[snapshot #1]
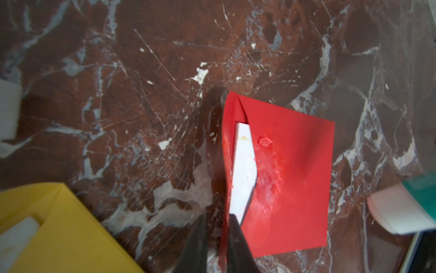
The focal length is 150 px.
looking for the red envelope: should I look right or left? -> right
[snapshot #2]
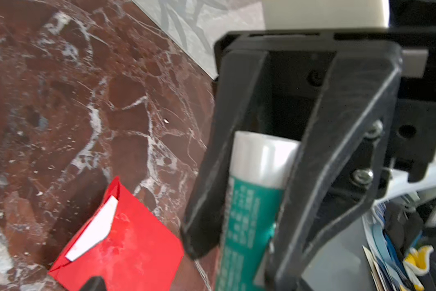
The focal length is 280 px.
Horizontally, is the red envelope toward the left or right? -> left
